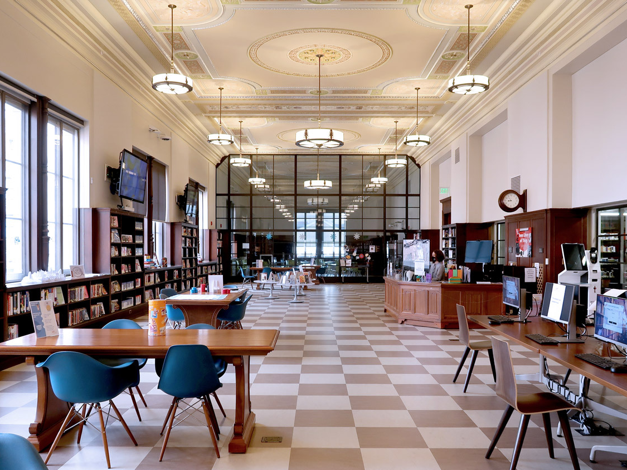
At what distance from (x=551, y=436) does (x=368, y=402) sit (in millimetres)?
1784

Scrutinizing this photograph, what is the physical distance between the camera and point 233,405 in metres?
4.46

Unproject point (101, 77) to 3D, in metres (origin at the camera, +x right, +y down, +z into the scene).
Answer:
(-4.03, -2.99, 8.52)

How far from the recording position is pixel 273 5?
7.31 m

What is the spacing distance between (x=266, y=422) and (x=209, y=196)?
1423cm

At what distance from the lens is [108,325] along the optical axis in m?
4.49

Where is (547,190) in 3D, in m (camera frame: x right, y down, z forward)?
(4.30, -0.82, 8.26)

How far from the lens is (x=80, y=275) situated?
7410mm

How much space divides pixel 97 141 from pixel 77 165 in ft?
1.99

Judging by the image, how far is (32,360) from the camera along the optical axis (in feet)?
11.6

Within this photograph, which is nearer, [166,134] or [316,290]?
[166,134]

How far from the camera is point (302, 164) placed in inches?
755

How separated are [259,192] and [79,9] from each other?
12.0 m

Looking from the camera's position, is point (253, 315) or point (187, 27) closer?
point (187, 27)

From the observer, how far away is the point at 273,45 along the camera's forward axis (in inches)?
347

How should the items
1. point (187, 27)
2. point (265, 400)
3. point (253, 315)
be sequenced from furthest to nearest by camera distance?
point (253, 315) → point (187, 27) → point (265, 400)

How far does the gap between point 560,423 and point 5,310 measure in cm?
600

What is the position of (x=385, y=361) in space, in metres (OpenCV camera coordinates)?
(1.00, 1.75, 6.23)

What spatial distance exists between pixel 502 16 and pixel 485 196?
5950 millimetres

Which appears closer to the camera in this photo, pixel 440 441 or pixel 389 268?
pixel 440 441

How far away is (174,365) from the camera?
330cm

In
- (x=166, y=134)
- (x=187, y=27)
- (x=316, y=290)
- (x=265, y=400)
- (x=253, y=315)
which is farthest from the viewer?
(x=316, y=290)

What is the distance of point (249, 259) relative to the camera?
18851 millimetres
